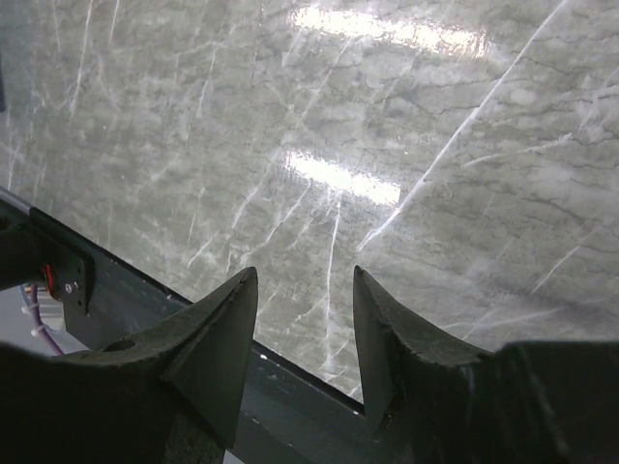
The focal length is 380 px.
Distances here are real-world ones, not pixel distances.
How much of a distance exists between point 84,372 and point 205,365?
0.041 metres

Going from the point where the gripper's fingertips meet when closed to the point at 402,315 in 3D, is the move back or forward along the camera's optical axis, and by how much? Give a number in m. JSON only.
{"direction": "back", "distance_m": 0.054}

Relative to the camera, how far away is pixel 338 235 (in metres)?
0.233

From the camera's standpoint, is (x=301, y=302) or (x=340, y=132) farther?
(x=301, y=302)

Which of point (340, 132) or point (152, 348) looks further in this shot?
point (340, 132)

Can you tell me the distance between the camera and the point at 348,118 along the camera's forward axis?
0.212 metres

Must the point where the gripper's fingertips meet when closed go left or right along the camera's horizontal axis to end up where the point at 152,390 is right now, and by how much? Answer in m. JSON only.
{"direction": "left", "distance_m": 0.019}

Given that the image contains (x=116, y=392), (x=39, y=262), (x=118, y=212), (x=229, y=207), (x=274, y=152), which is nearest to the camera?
(x=116, y=392)

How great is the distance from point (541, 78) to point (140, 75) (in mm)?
266

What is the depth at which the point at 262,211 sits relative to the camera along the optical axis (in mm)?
258

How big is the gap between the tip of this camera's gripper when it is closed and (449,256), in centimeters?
9.3

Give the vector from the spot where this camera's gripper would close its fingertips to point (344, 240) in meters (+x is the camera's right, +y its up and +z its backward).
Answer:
(0.022, 0.012, -0.082)

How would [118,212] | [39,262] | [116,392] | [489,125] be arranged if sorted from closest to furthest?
1. [116,392]
2. [489,125]
3. [118,212]
4. [39,262]

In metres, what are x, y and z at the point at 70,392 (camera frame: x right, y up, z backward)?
(-0.028, -0.019, -0.043)

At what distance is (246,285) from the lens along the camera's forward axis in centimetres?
12.5

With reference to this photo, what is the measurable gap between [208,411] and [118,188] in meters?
0.299

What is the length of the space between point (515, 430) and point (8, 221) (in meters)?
0.542

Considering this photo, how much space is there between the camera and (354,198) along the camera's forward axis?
0.727 ft

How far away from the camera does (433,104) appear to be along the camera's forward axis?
0.617ft

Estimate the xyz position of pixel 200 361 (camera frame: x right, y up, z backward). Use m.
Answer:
(-0.024, -0.027, -0.079)

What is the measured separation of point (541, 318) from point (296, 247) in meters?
0.144

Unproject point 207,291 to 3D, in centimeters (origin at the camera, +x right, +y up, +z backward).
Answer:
(-8.8, -4.9, -30.5)

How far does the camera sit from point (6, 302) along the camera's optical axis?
0.512 m

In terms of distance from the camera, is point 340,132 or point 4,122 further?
point 4,122

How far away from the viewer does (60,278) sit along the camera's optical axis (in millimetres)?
401

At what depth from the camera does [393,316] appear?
9.4 cm

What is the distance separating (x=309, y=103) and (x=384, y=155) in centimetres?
5.5
